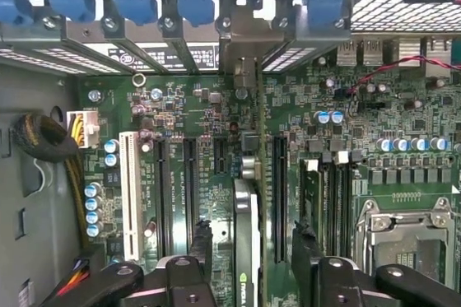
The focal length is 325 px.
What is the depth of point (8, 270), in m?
0.155
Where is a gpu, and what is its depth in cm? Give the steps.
Position in the image: (246, 263)
Edge pixels: (235, 251), (259, 251)
Span in the image = 259 - 235 = 24 px
Actual span ≈ 1.2 cm
Distance = focal length × actual span / span in the image = 325 × 1.2 / 24 = 16.2 cm
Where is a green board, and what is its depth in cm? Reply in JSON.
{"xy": [212, 181], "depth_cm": 22.8}
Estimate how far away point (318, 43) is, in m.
0.121
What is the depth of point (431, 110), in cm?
23.4
